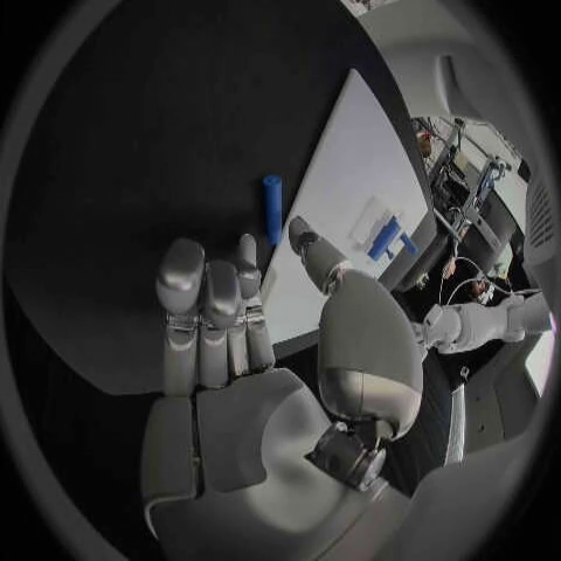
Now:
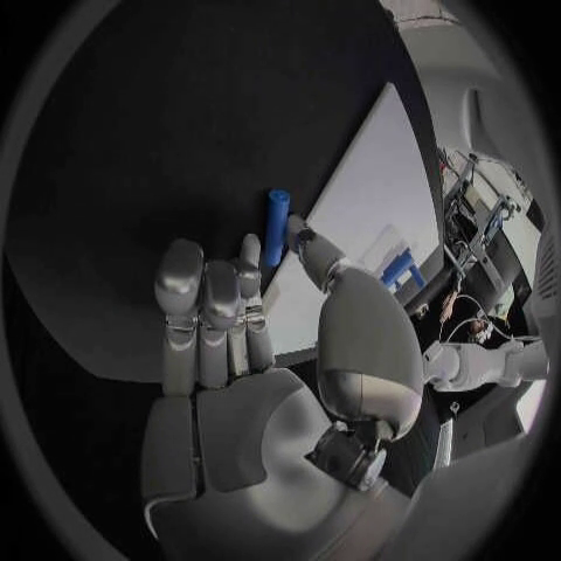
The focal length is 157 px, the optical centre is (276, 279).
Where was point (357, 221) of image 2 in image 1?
[341, 197]
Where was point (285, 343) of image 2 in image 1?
[289, 328]
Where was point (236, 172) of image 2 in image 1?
[227, 170]
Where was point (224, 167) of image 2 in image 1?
[217, 167]
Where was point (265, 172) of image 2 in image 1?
[253, 166]
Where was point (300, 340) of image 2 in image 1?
[303, 324]
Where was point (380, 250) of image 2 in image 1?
[367, 222]
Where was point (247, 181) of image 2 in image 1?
[237, 176]
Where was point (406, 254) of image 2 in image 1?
[392, 222]
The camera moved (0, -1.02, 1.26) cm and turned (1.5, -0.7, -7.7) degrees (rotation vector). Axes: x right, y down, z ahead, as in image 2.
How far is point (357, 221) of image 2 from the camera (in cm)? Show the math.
Same point in image 1: (341, 197)
Lens distortion: too large to triangulate
Depth: about 14.0 cm
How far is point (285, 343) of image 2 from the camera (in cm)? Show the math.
Same point in image 1: (289, 328)
Lens distortion: too large to triangulate
Depth: about 32.1 cm
